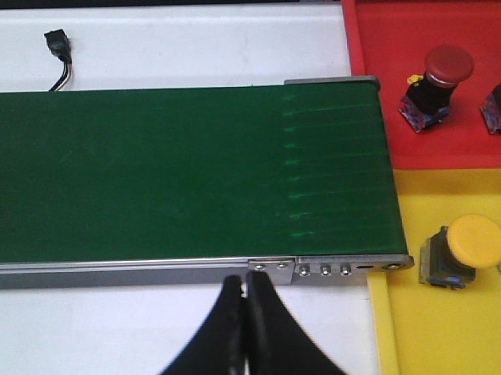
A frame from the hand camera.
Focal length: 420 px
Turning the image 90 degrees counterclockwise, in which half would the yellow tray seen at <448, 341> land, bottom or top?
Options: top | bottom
top

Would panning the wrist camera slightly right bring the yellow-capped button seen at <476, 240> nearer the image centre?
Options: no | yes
yes

